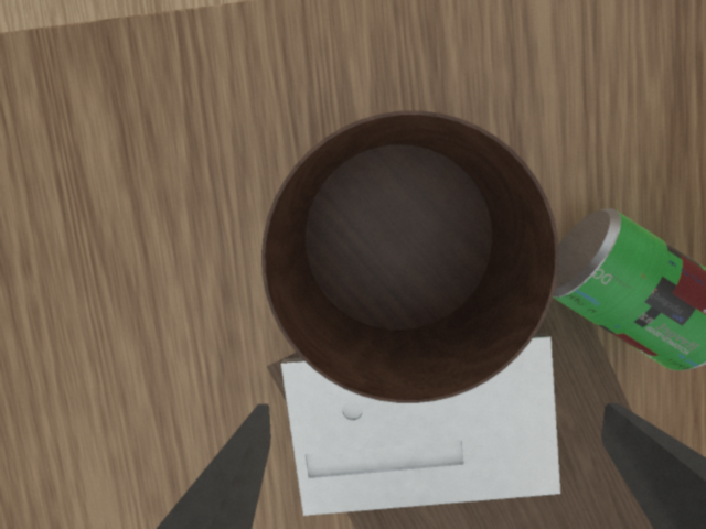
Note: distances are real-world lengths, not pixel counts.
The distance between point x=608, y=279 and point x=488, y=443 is 17 cm.
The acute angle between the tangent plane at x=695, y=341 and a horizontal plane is 18 degrees.
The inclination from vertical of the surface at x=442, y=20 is 90 degrees.
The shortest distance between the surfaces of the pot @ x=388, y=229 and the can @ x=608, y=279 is 3 cm.
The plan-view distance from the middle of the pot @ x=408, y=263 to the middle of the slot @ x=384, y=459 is 18 cm.
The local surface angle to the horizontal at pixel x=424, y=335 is 84 degrees.
